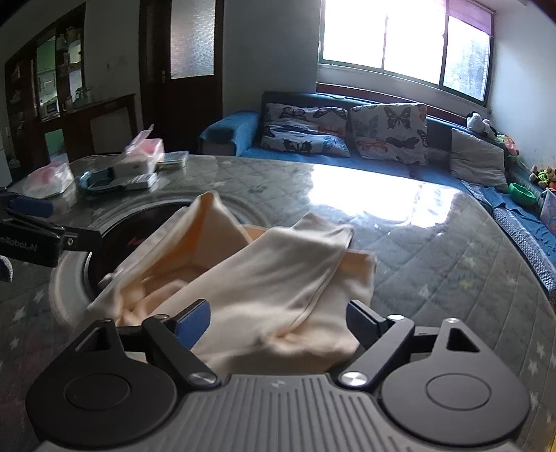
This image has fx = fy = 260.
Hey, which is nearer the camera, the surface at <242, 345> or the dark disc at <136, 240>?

the surface at <242, 345>

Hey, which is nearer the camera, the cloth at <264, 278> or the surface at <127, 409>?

the surface at <127, 409>

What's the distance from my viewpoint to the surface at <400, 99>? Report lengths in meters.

1.968 m

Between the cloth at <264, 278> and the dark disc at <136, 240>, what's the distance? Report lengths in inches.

8.1 in

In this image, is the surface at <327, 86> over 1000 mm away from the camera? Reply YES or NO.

YES

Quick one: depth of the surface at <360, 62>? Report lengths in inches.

85.3 in

